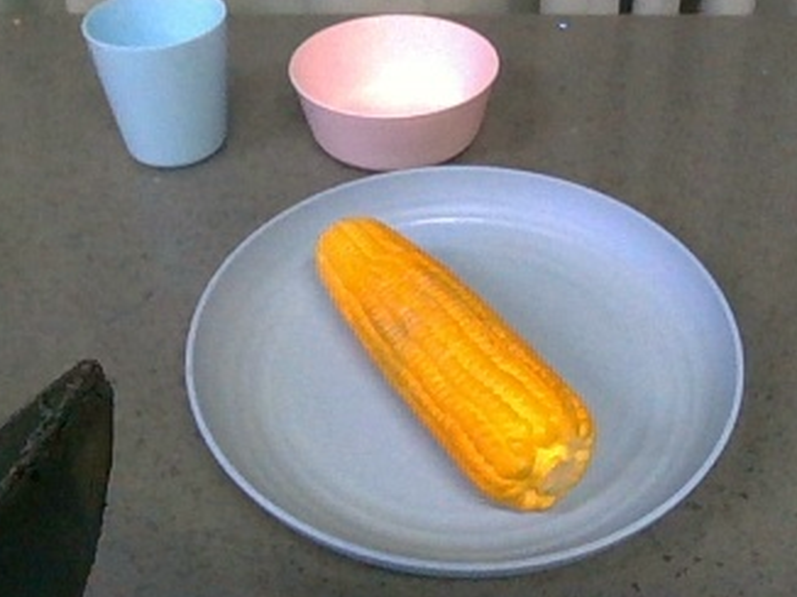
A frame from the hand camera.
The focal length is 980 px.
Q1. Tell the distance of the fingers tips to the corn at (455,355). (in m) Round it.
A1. The fingertips are 0.27 m from the corn at (455,355).

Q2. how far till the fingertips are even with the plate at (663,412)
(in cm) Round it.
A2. Roughly 22 cm.

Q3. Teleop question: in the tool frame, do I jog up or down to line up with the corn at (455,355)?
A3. To aim directly at the corn at (455,355), the end effector must shift, in its own frame, down.

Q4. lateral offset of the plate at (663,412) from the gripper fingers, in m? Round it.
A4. 0.09 m to the right, approximately.

